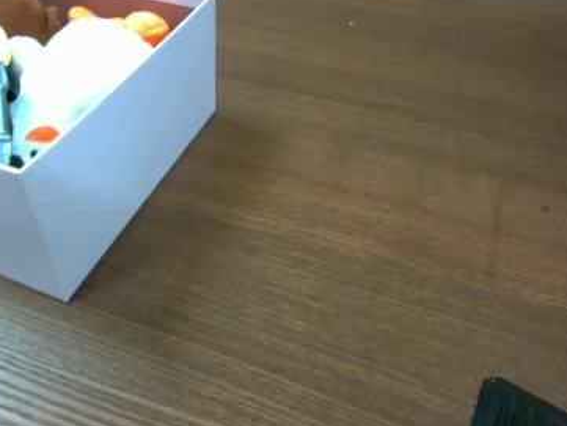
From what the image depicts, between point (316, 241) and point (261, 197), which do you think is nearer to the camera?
point (316, 241)

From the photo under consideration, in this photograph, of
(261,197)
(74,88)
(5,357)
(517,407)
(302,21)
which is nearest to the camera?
(517,407)

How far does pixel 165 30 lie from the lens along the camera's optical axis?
1.114ft

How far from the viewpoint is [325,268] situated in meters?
0.295

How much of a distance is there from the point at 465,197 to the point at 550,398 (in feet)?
0.449

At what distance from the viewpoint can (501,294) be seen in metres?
0.294

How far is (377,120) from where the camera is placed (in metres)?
0.401

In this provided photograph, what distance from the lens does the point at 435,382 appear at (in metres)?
0.253

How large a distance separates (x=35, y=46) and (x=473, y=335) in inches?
11.98

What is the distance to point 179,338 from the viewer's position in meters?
0.253

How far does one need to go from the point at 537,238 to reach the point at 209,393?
0.727ft

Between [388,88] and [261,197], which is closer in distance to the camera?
[261,197]

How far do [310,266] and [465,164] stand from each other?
0.498 ft

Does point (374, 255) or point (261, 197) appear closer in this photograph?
point (374, 255)

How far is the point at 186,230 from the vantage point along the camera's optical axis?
0.998 ft

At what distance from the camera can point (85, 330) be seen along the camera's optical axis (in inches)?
9.84

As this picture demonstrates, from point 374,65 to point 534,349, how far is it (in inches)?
10.95

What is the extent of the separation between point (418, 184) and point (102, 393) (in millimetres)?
237

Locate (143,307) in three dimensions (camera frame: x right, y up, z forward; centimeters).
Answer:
(-7.4, -5.0, 26.3)

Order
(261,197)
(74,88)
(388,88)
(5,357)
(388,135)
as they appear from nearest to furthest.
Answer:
(5,357)
(74,88)
(261,197)
(388,135)
(388,88)

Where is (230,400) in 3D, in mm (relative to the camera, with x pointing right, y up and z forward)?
(-25, -86, 234)

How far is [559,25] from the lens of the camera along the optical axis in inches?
21.45

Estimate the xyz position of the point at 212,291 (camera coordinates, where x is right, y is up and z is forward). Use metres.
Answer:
(-0.039, -0.043, 0.275)
